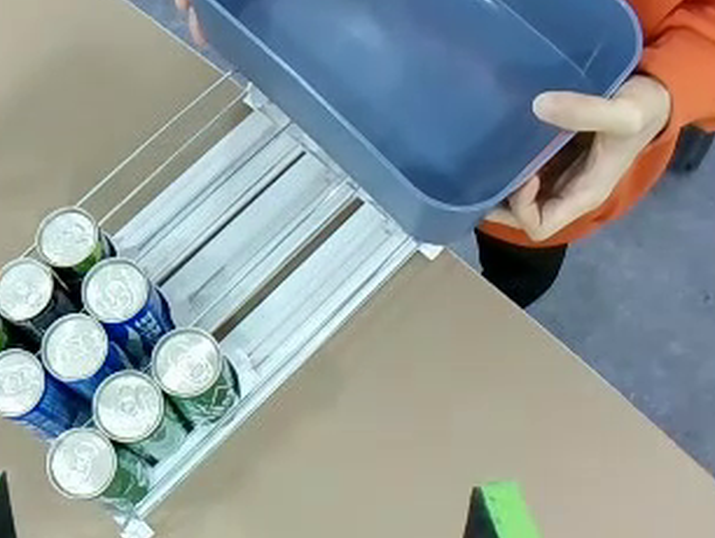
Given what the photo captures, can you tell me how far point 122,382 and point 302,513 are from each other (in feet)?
0.681

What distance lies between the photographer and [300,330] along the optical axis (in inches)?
29.00

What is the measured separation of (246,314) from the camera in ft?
2.441

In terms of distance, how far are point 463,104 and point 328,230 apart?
22.1cm

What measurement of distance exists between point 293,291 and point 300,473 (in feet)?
0.531

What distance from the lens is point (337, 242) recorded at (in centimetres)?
76.6

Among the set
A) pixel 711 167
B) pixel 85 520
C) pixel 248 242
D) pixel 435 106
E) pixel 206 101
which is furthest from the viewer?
pixel 711 167

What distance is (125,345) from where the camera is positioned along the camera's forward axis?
0.629 meters

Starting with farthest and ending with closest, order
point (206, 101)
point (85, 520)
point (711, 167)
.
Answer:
point (711, 167)
point (206, 101)
point (85, 520)

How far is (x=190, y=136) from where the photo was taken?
2.644 ft

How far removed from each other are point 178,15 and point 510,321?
4.640 ft

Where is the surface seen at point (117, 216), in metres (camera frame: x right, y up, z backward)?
(-0.227, 0.050, -0.776)

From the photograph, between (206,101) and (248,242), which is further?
(206,101)

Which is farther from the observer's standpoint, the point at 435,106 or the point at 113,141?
the point at 113,141

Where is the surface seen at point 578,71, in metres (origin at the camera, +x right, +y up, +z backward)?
(0.163, 0.141, -0.588)

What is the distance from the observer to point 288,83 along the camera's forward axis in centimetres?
52.4

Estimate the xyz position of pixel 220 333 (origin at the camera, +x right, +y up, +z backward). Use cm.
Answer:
(-12.1, -5.7, -73.8)

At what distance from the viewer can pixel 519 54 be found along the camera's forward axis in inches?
23.62

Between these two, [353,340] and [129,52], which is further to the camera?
[129,52]

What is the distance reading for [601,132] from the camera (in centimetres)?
50.5

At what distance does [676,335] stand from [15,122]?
1.391 meters

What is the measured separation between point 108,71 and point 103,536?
18.53 inches

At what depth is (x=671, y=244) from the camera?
1765 millimetres
